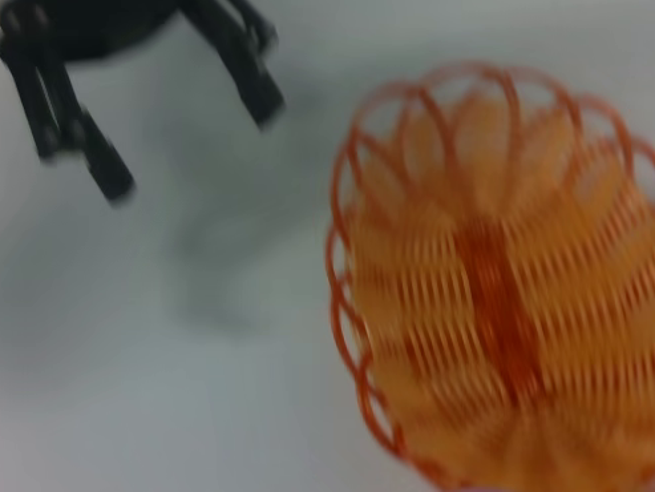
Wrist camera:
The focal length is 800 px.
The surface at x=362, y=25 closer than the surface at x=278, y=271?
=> No.
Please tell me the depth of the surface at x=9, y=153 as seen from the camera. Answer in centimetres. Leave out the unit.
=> 39.0
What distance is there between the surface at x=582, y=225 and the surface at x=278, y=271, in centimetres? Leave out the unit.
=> 12.2
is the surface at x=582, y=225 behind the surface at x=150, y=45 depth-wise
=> No.
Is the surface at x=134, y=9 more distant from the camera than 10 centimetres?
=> Yes.
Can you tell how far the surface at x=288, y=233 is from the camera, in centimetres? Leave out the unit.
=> 34.6
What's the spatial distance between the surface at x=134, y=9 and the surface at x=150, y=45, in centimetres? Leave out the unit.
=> 12.4
